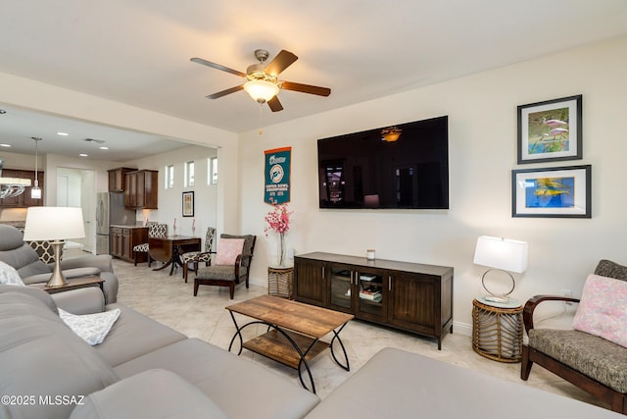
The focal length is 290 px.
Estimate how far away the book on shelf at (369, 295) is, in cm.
316.8
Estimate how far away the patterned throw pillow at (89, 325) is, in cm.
174.0
